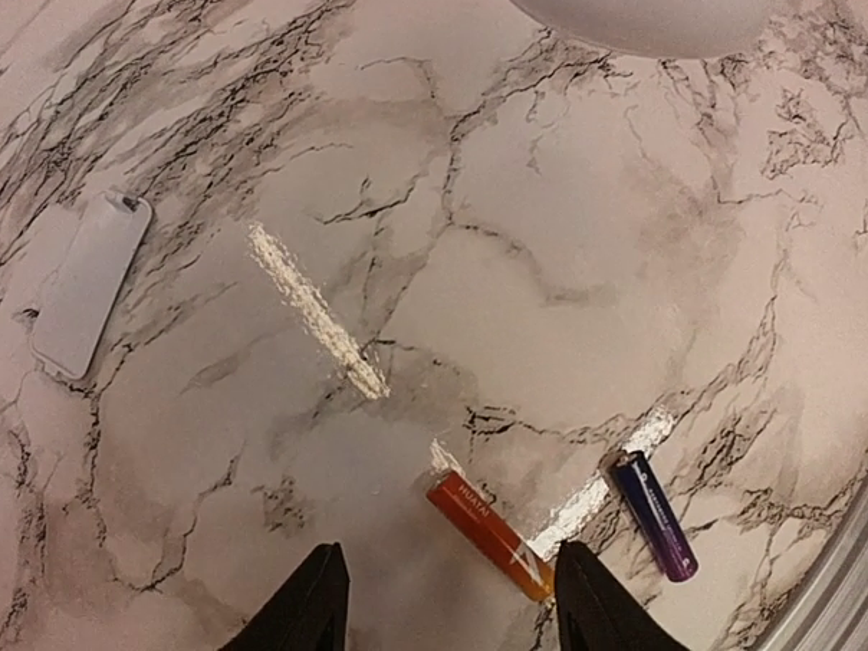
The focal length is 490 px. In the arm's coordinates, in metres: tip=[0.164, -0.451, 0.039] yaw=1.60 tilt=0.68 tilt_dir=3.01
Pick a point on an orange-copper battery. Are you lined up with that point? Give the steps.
Orange-copper battery: pixel (460, 503)
Spot straight below the gripper: (438, 540)
Gap right in the picture ≈ 0.004 m
Gap up in the picture ≈ 0.011 m
Picture right, in the arm's axes = (cos(yaw), sin(yaw)) = (cos(1.60), sin(1.60)) = (-0.029, 1.000)
Picture up, in the arm's axes = (-sin(yaw), cos(yaw)) = (-1.000, -0.029)
Move = gap right × picture right + gap up × picture up = 0.004 × (-0.029, 1.000) + 0.011 × (-1.000, -0.029) = (-0.011, 0.004) m
New position = tip + move = (0.164, -0.451) + (-0.011, 0.004) = (0.153, -0.447) m
Distance to move = √((-0.011)² + 0.004²) = 0.012 m
Lined up (within 0.02 m)? 0.012 < 0.02, so yes
